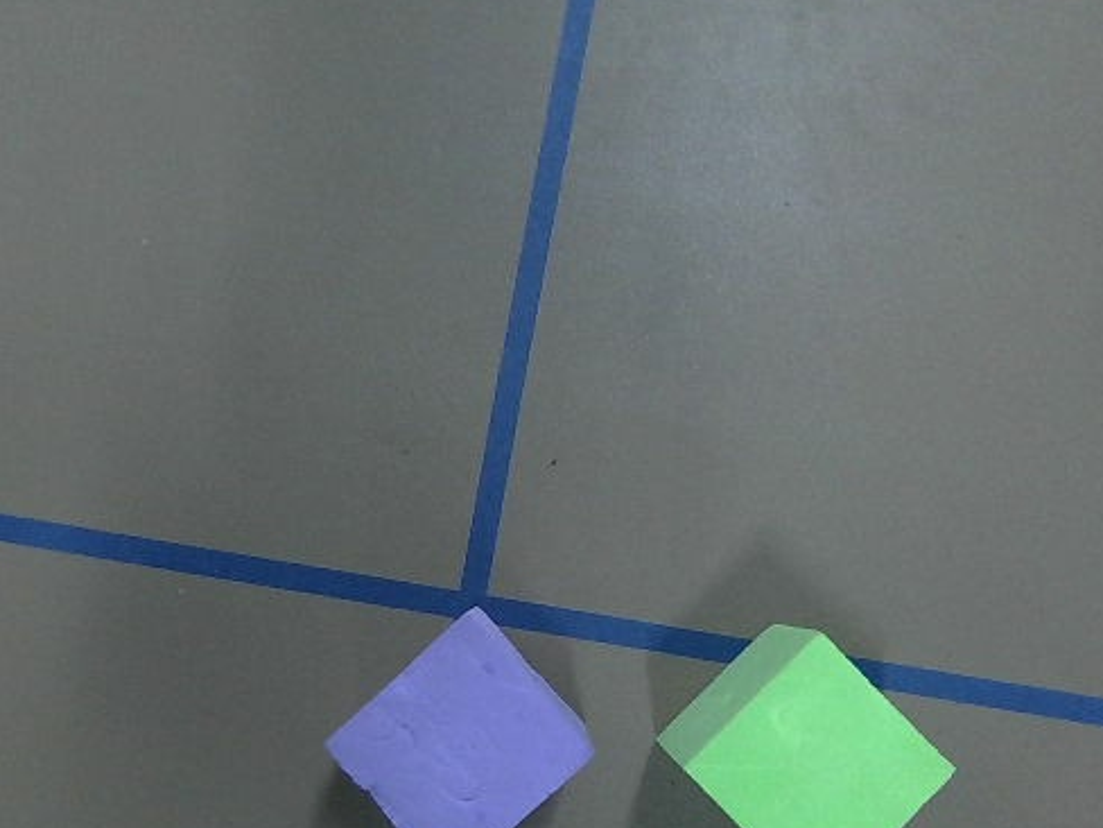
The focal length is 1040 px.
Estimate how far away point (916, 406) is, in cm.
38.4
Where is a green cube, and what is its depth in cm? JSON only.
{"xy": [814, 763], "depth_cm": 31.8}
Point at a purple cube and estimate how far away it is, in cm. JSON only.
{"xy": [466, 740], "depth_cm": 31.9}
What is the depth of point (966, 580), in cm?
38.1
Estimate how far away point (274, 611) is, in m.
0.378
